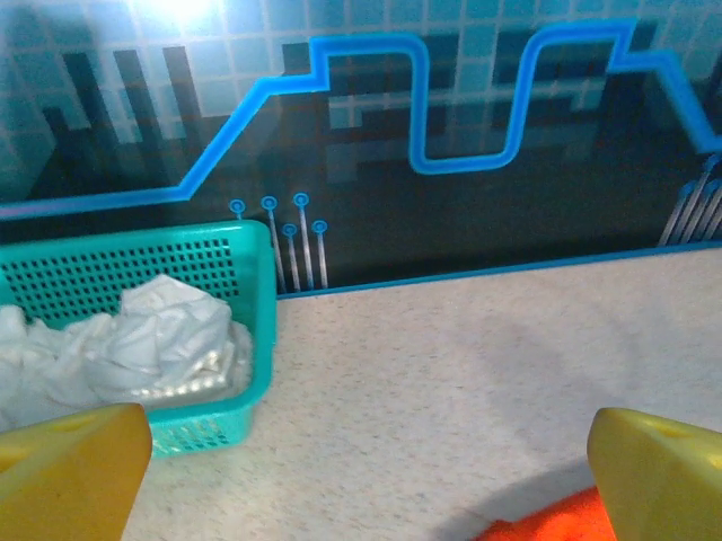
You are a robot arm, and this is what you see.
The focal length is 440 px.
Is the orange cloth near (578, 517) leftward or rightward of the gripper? right
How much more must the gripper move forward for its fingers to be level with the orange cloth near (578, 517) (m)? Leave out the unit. 0.131
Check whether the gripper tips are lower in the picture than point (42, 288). yes
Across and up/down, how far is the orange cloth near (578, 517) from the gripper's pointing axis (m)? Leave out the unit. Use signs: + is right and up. [0.152, -0.226]
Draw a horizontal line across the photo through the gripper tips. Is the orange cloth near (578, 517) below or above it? below
